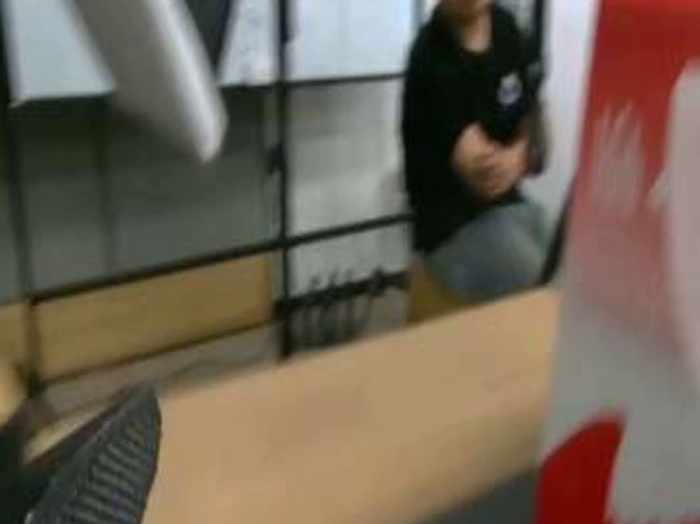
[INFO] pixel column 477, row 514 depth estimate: 48.5 cm
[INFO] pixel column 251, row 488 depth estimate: 50.0 cm
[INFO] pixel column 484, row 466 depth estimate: 53.1 cm
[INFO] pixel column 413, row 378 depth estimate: 64.3 cm
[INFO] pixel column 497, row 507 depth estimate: 49.3 cm
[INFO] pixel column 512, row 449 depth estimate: 55.2 cm
